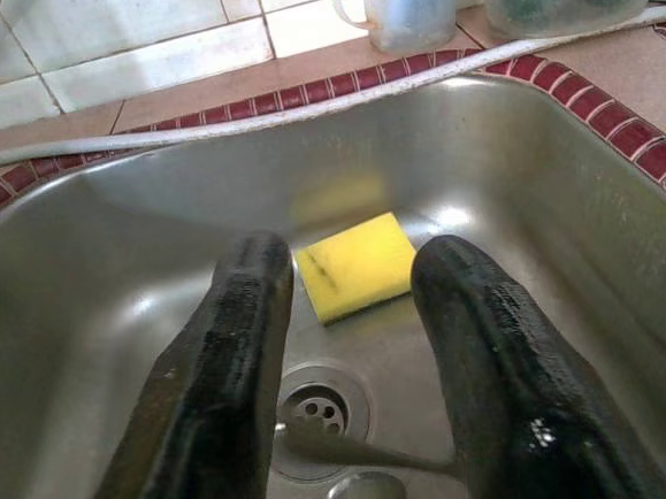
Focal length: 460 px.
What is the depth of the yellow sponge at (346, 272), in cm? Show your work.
Physical size: about 9.3 cm
Edge pixels: (307, 288), (412, 246)
Apparent size = sqrt((412 - 307)^2 + (288 - 246)^2) = 113 px
Depth = focal length * physical size / apparent size = 460 * 9.3 / 113 = 37.9 cm
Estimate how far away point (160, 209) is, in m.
0.37
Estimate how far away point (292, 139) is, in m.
0.34
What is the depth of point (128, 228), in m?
0.37
